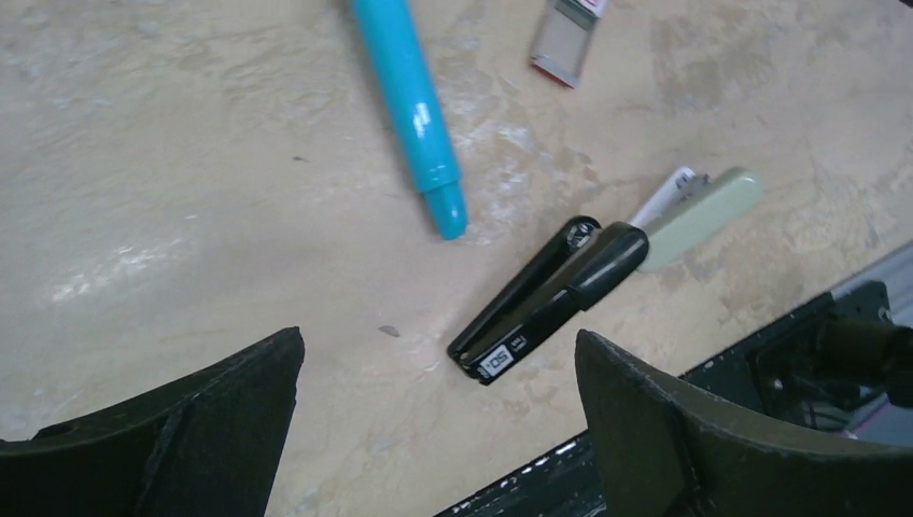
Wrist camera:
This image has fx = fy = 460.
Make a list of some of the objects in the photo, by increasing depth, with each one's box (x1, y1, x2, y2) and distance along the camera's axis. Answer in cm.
blue marker: [350, 0, 467, 239]; 27.0 cm
black stapler: [447, 168, 762, 385]; 30.1 cm
pale green plastic object: [638, 167, 763, 273]; 33.1 cm

